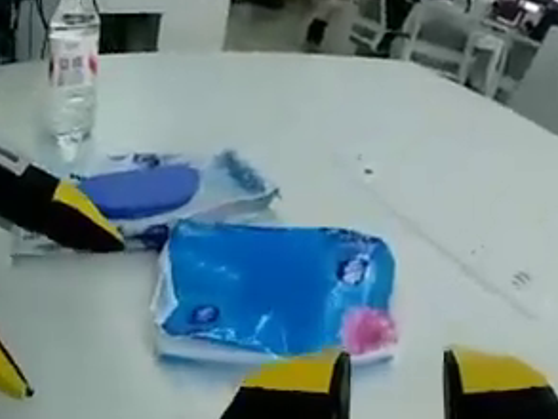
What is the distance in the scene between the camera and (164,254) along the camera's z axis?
22.9 centimetres

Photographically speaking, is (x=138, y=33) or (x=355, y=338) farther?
(x=138, y=33)

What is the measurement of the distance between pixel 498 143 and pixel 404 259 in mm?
404

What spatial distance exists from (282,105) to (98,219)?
41.0cm

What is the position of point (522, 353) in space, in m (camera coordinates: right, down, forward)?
(0.166, 0.108, 0.238)

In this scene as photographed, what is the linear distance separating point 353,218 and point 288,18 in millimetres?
5069

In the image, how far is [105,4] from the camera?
1.71 metres

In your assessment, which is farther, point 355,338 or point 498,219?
point 498,219

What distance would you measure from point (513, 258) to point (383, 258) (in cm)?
19.1

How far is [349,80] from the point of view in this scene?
29.50 inches

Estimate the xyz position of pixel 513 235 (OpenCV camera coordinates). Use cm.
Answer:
(23.8, 3.0, 36.6)

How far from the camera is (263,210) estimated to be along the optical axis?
34.0 centimetres

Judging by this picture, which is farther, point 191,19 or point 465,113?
point 191,19

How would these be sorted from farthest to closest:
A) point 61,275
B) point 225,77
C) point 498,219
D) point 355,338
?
point 225,77 > point 498,219 > point 61,275 > point 355,338

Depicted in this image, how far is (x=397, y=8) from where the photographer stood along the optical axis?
3108 mm

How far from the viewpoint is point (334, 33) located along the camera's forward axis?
423.5 centimetres

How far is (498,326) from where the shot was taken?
25.9cm

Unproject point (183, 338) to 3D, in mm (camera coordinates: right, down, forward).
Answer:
(-53, 68, 206)

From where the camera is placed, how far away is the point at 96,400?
0.614 ft

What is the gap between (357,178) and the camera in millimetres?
426

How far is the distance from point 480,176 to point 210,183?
1.132 ft

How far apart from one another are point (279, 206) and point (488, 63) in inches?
121.53

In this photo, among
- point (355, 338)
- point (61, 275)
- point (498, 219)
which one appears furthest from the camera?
point (498, 219)
